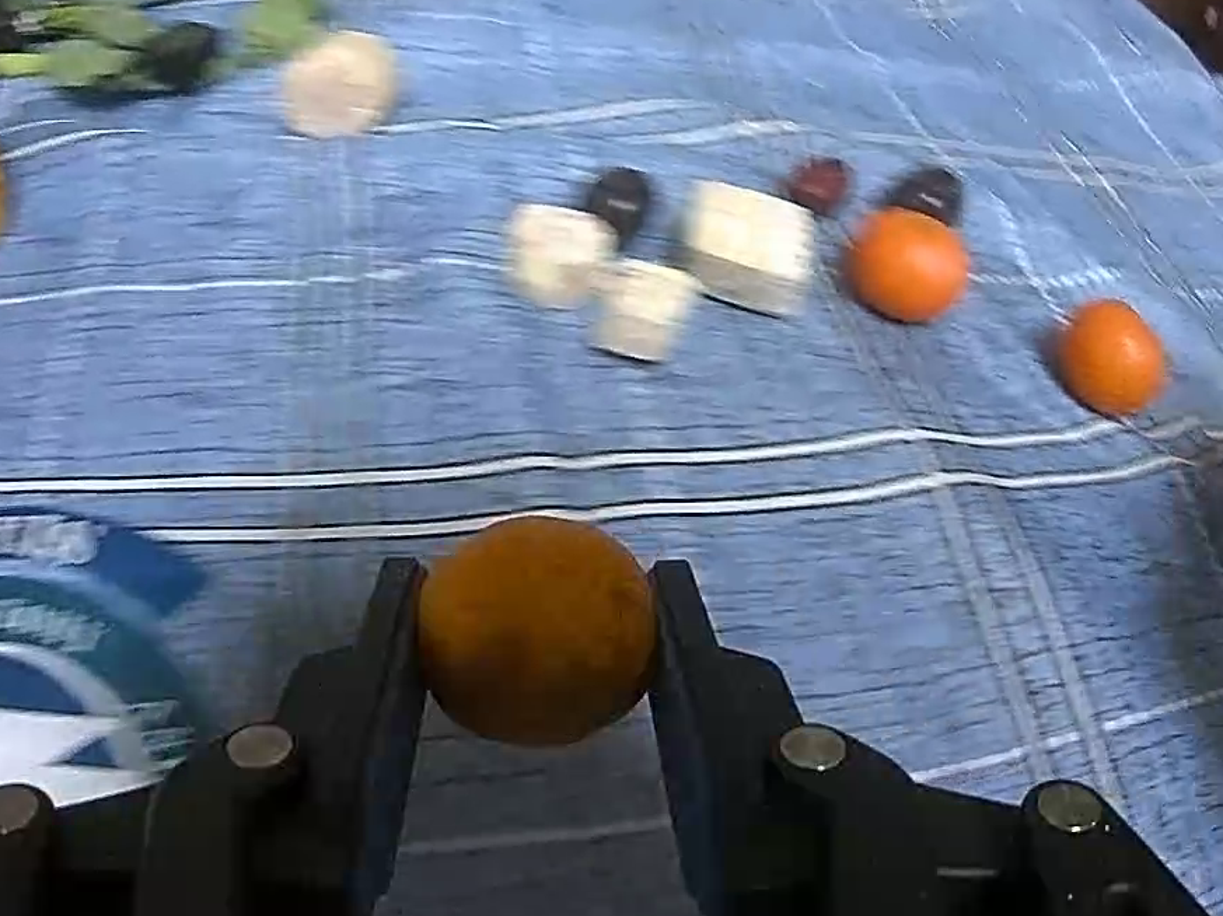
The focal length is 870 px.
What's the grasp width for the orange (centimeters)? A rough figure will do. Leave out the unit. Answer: 3
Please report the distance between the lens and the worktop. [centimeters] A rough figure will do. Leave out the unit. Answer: 21
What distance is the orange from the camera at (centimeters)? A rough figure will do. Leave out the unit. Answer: 10
